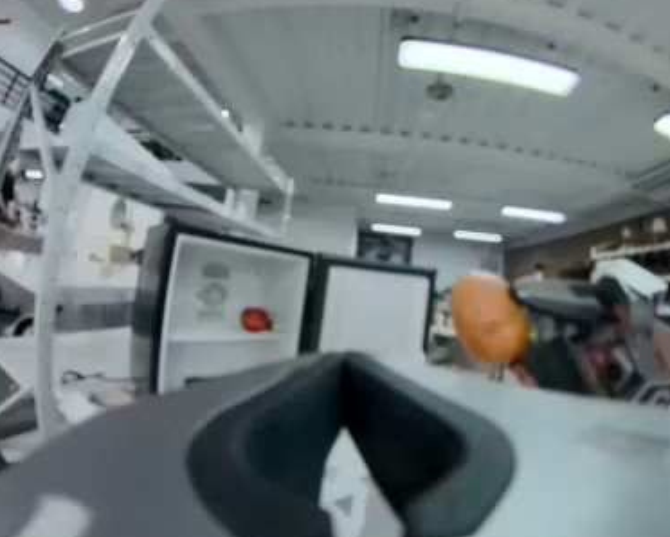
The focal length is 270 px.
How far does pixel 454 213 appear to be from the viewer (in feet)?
17.584

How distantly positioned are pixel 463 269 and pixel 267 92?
580.6cm

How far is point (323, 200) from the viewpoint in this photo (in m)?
5.544

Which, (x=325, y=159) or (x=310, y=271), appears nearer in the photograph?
(x=310, y=271)

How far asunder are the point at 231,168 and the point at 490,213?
5123 mm

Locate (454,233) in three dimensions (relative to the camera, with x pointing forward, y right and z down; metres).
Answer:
(5.981, 2.800, -0.764)

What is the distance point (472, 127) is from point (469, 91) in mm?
628

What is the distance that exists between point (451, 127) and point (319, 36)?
1.718 meters

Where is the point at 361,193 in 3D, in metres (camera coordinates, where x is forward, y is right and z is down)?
(4.946, 0.495, -1.403)

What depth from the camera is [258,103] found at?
240.8cm

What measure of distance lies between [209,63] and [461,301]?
2.318 meters

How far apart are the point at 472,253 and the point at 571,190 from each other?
117.85 inches

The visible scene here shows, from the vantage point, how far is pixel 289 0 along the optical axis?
1088mm

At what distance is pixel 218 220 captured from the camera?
1.565 metres

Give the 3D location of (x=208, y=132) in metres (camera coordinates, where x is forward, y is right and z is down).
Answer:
(1.280, -0.705, -0.721)

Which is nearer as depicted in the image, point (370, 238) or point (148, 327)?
point (148, 327)

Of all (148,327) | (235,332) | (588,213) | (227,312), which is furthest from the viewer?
(588,213)

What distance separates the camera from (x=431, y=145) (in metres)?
2.855

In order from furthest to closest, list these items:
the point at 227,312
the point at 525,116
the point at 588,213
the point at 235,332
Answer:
the point at 588,213
the point at 525,116
the point at 227,312
the point at 235,332

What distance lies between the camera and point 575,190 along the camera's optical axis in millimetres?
3411

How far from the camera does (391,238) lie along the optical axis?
6163mm

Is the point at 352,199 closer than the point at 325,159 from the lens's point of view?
No

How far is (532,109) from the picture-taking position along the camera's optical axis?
6.398 feet
